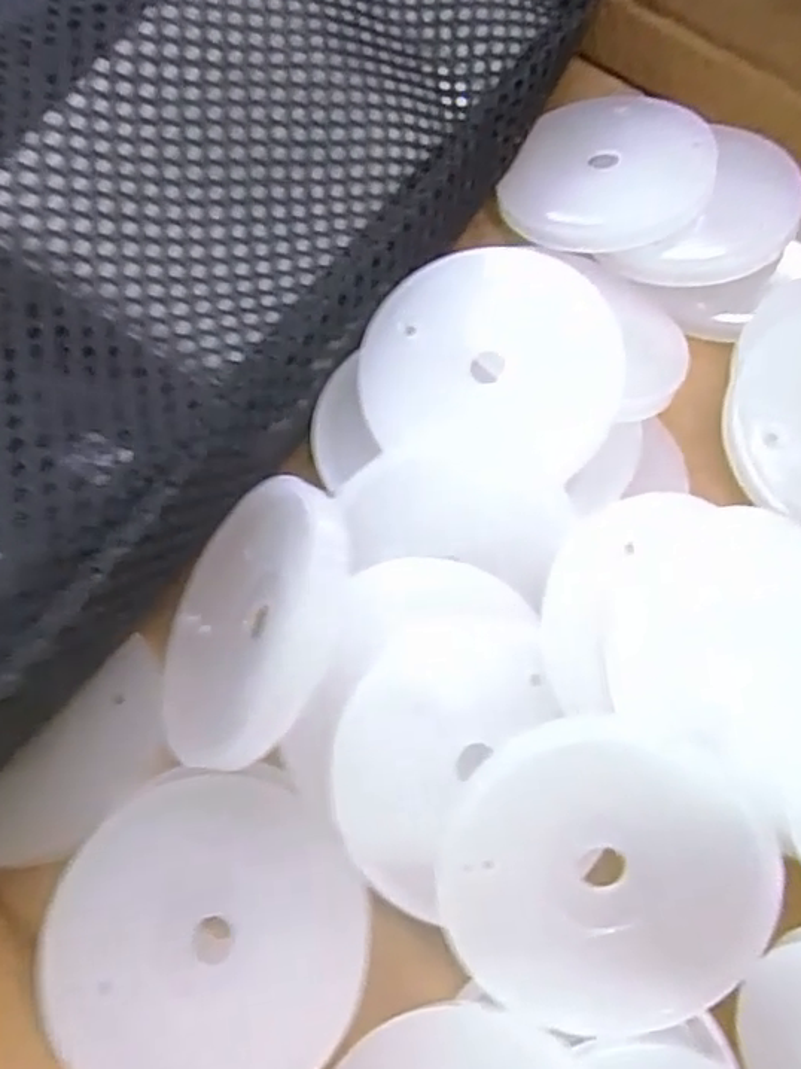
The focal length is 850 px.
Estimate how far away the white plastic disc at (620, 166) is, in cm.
20.5
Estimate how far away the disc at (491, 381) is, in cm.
16.8
